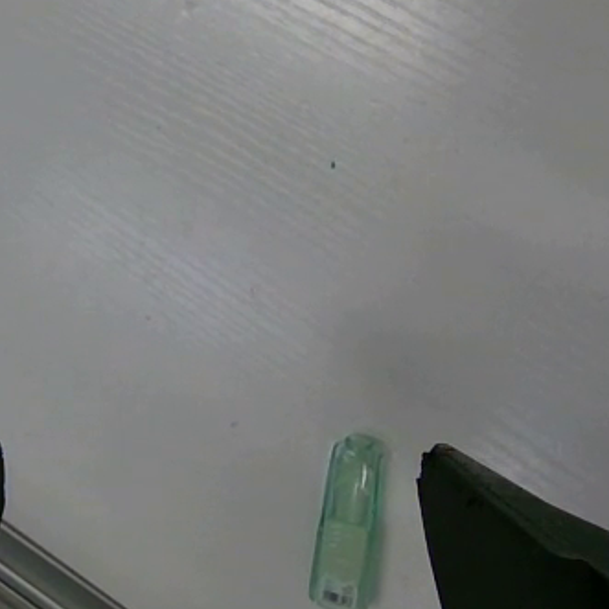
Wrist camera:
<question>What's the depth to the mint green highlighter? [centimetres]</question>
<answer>31 centimetres.</answer>
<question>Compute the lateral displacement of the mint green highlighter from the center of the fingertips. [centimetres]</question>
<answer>5 centimetres right.</answer>
